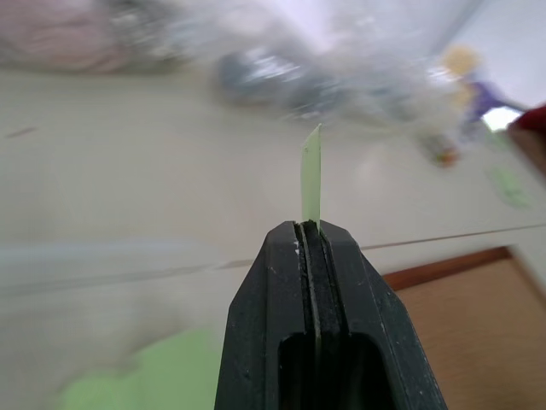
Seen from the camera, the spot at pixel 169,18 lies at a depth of 361 millimetres.
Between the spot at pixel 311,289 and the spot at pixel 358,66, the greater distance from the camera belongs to the spot at pixel 358,66.
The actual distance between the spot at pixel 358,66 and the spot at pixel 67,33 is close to 365 millimetres.
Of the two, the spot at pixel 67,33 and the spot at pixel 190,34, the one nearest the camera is the spot at pixel 67,33.
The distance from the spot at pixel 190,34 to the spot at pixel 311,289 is 387 millimetres.
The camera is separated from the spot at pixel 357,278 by 68 millimetres.
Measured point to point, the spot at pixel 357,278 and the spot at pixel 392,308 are 8 millimetres apart.
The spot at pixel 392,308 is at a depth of 64 millimetres.
